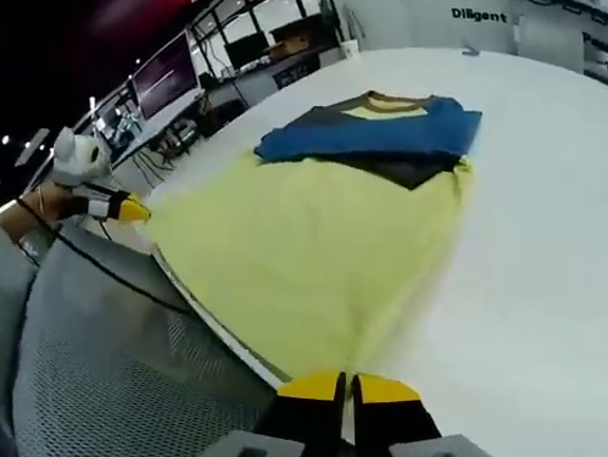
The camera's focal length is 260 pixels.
Give me the depth of point (243, 93). Tell me briefly. It's 92.7 inches away.
Give me the depth of point (350, 45). Tell me briefly. It's 34.2 inches away.
Give me the depth of the yellow cloth at (302, 255). Tell me briefly. It's 8.9 inches away.
Give me the depth of the blue block at (375, 133). Tell me briefly. It's 12.6 inches away.
Give me the depth of point (428, 140). Tell me briefly. It's 10.5 inches away.
Give me the depth of point (452, 265). Tell me briefly. It's 6.6 inches away.
Is point (284, 188) nearer the camera than point (324, 335), or is it the reverse? Tell me briefly. Point (324, 335) is nearer.
Give an estimate of the distance between the blue block at (375, 133) and the yellow cloth at (302, 255). Tell me briefly. 8.0 inches
